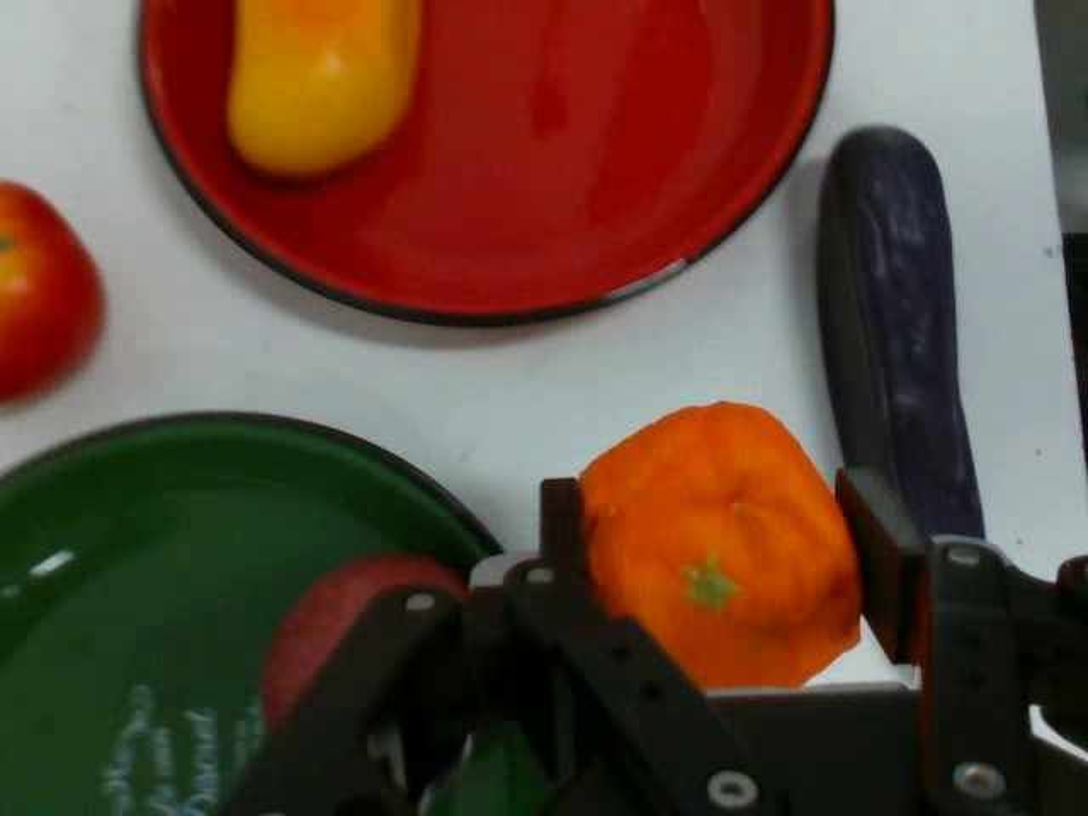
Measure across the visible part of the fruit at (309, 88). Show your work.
Real size ≈ 5.9 cm
Opposite edges: (230, 88), (412, 88)
Apparent size = 412 - 230 = 182 px
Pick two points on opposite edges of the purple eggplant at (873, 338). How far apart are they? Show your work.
Real size ≈ 4.2 cm
Opposite edges: (822, 344), (956, 329)
Apparent size = sqrt((956 - 822)^2 + (344 - 329)^2) = 135 px
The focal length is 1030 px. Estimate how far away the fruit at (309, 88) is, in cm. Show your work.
Distance = focal length * real size / apparent size = 1030 * 5.9 / 182 = 33.4 cm
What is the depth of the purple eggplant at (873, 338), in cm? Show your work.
Distance = focal length * real size / apparent size = 1030 * 4.2 / 135 = 32.0 cm
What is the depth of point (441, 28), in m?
0.382
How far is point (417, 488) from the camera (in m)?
0.297
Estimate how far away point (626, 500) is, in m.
0.182
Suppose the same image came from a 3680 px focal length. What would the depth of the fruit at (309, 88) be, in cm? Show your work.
Distance = focal length * real size / apparent size = 3680 * 5.9 / 182 = 119.3 cm
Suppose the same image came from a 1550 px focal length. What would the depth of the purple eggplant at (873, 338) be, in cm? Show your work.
Distance = focal length * real size / apparent size = 1550 * 4.2 / 135 = 48.2 cm
